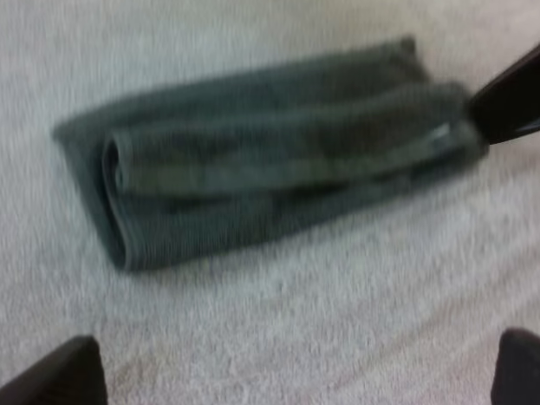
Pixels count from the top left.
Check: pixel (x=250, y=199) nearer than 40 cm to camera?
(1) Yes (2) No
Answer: 1
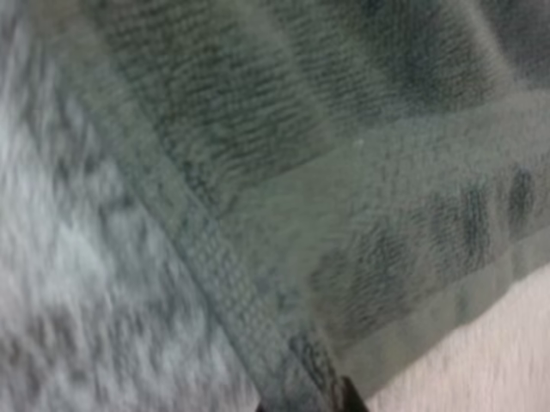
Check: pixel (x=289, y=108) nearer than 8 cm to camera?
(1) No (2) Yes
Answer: 1
